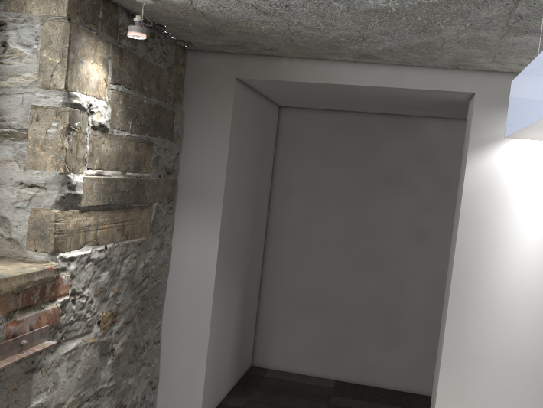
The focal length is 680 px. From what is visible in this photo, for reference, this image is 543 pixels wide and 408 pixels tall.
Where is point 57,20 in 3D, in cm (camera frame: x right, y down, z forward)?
(-80, -69, 254)

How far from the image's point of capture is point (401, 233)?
5.00 m

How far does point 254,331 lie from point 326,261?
77 cm

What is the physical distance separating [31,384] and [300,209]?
2.93 meters

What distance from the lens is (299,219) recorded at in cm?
515

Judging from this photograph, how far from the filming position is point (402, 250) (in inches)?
197

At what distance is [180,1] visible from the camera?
274 cm

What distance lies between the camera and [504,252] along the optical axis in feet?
11.7

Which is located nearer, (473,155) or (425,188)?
(473,155)

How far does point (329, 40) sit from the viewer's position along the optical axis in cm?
321

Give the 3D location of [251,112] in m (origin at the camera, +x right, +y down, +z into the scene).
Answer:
(-0.12, -0.58, 4.29)

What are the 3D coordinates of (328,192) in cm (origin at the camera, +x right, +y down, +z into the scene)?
(43, -9, 510)

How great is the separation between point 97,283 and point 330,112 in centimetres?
263

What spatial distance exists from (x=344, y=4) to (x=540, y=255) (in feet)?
5.93

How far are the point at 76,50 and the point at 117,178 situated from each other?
660mm

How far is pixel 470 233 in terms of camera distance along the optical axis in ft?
11.8

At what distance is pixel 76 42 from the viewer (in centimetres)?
257

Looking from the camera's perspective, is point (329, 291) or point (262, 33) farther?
point (329, 291)

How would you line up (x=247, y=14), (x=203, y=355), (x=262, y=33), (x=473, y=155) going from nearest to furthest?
(x=247, y=14) < (x=262, y=33) < (x=473, y=155) < (x=203, y=355)

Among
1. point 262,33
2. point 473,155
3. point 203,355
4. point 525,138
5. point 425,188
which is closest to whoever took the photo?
point 525,138

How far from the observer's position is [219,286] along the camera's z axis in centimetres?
398

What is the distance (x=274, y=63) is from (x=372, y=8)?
1.29 metres

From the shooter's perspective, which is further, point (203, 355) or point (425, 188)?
point (425, 188)
